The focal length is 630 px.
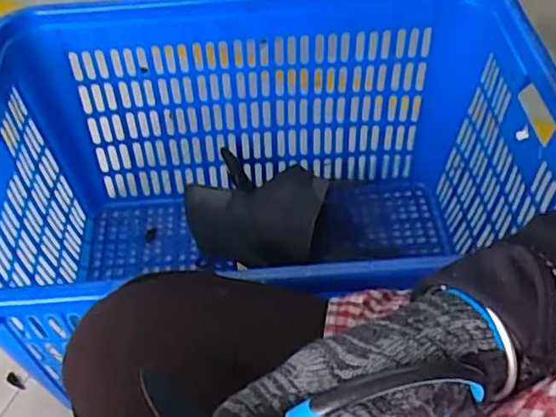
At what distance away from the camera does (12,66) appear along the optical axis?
878 millimetres

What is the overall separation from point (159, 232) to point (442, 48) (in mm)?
559

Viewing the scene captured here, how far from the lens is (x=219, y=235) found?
957mm

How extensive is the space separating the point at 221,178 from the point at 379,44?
0.361 m

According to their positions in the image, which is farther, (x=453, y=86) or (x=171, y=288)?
(x=453, y=86)

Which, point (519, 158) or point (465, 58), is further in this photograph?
point (465, 58)

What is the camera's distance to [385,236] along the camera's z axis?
1085mm

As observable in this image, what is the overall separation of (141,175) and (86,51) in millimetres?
259

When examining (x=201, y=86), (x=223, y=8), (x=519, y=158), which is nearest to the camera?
(x=519, y=158)

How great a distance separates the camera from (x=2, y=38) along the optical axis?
0.856m

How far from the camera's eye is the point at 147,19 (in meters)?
0.916

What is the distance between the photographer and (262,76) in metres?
1.009

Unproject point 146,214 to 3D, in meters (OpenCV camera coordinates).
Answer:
(-0.238, 0.010, 1.125)

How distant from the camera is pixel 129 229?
3.619 ft

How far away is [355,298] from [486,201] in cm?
53.4

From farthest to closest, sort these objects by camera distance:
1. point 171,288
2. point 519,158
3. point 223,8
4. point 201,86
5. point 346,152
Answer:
point 346,152 → point 201,86 → point 223,8 → point 519,158 → point 171,288

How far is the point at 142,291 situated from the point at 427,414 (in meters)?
0.296

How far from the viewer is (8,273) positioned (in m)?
0.800

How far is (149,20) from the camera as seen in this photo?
3.008 ft

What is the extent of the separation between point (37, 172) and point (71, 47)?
194mm

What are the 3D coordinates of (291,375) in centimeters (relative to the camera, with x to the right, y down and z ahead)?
(0.6, 7.7, 28.9)

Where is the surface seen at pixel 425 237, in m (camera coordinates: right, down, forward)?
(0.253, 0.050, 1.086)
